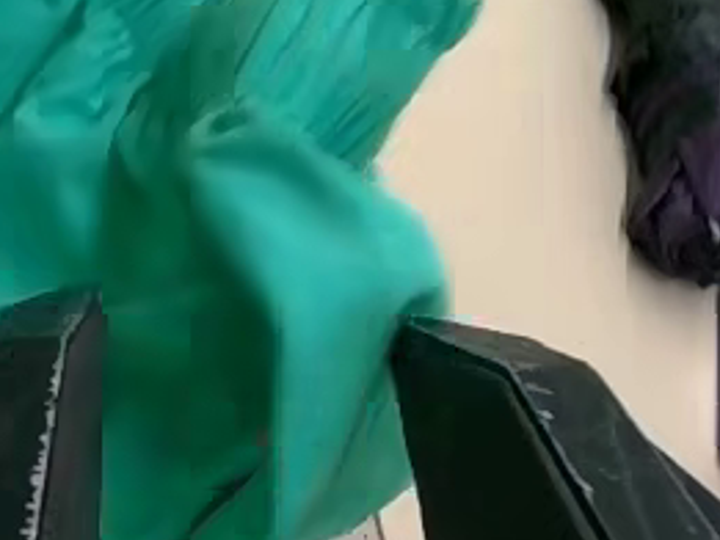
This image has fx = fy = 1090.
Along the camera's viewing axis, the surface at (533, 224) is 42.9 cm out.
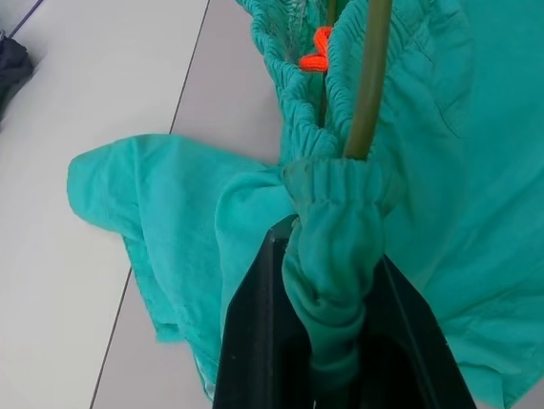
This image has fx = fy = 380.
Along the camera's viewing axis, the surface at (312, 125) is 7.8 cm out.
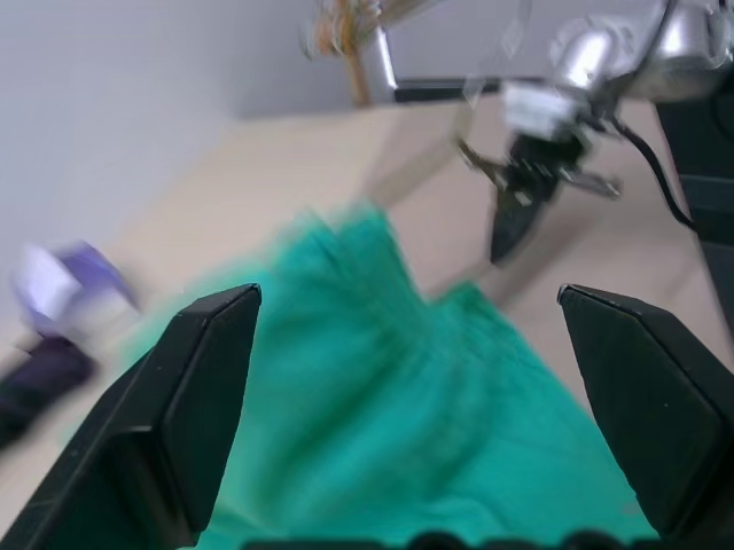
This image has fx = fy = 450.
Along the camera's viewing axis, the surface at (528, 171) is 33.8 cm out.
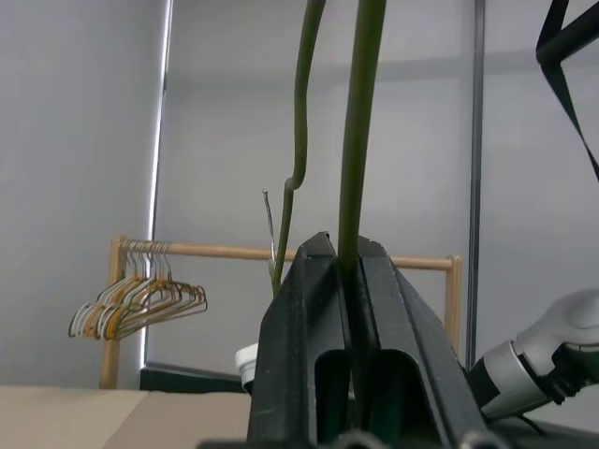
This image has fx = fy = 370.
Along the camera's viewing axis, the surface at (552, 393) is 31.9 cm out.
